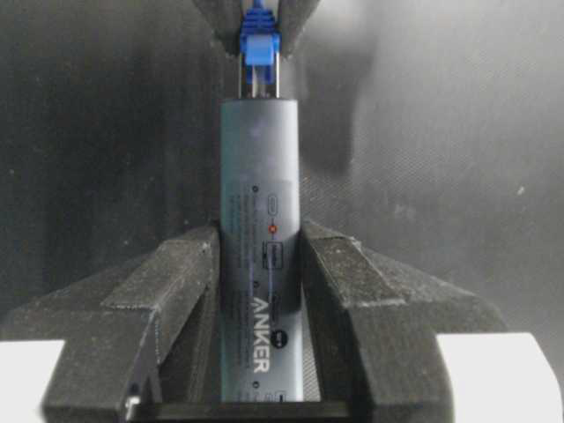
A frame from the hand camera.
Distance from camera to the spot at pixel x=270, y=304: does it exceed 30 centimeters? no
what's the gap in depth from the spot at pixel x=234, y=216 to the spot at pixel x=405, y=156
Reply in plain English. Depth-wise, the spot at pixel x=405, y=156 exceeds the spot at pixel x=234, y=216 by 3.9 centimeters.
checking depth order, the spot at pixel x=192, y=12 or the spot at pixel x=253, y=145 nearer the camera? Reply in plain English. Between the spot at pixel x=192, y=12 and the spot at pixel x=253, y=145, the one more in the foreground is the spot at pixel x=253, y=145.
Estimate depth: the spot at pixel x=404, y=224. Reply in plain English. The camera sees the spot at pixel x=404, y=224 at a depth of 19.1 centimeters.
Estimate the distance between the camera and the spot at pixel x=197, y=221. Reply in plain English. The distance between the camera and the spot at pixel x=197, y=221 comes out to 18.2 centimeters.
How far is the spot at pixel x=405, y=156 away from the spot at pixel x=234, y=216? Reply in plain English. The spot at pixel x=405, y=156 and the spot at pixel x=234, y=216 are 7.1 centimeters apart.
